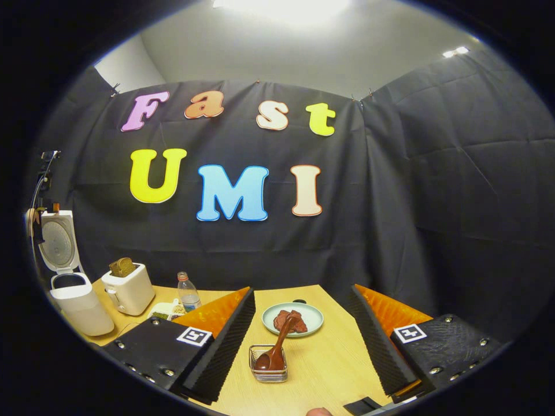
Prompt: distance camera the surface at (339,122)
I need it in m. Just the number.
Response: 1.084

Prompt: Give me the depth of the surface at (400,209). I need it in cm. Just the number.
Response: 80.5

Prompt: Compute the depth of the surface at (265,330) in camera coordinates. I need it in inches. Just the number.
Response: 18.3

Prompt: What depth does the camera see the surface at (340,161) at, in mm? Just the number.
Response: 1038

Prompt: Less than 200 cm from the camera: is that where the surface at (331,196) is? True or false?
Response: True.

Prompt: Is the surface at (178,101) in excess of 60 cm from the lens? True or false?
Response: True.

